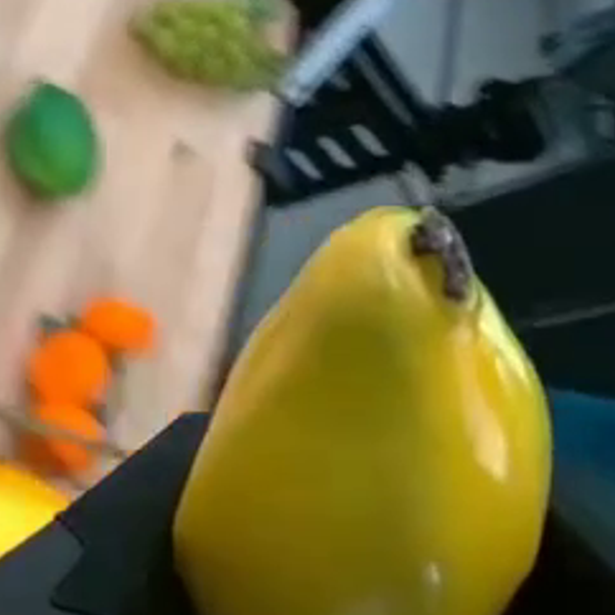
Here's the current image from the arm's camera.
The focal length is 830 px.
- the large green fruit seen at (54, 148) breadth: 2.2 in.
